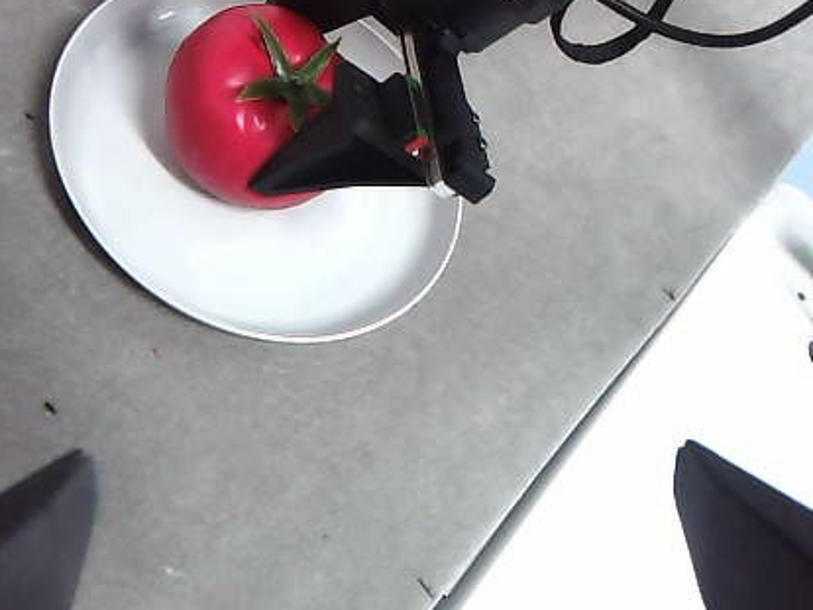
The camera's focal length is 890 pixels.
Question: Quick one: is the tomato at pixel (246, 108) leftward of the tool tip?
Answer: yes

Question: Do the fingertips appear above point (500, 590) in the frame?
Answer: Yes.

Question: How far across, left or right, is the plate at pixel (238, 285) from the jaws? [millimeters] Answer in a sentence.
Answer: The left/right gap between the gripper fingers and the plate at pixel (238, 285) measures 64mm left.

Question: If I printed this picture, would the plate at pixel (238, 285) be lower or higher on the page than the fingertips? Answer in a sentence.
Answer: In the picture, the plate at pixel (238, 285) appears higher than the fingertips.

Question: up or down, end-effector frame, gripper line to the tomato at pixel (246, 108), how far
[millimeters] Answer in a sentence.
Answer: In the gripper's frame, the tomato at pixel (246, 108) sits relative to its pointing line, up or down, at 3mm up.

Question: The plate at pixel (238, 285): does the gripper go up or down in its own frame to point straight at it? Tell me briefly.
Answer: It's down.

